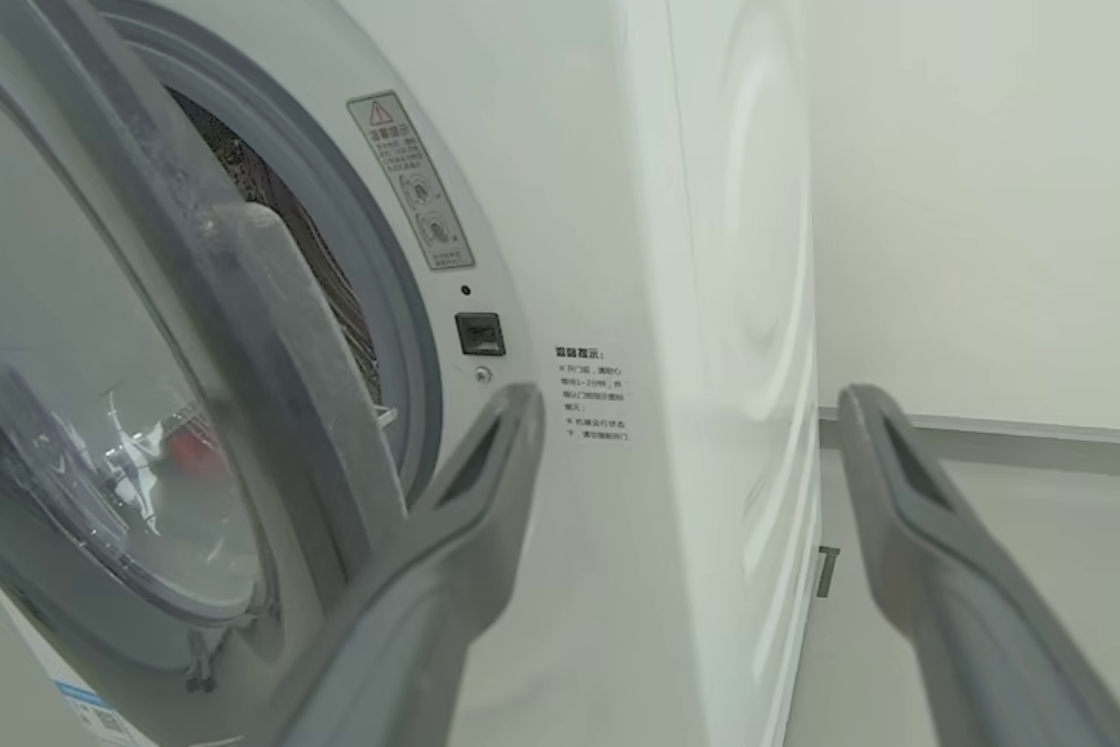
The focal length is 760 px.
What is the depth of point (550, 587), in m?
0.39
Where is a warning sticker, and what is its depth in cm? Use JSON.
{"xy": [416, 180], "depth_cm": 31.4}
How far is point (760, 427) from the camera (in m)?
0.47
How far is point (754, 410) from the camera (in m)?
0.46
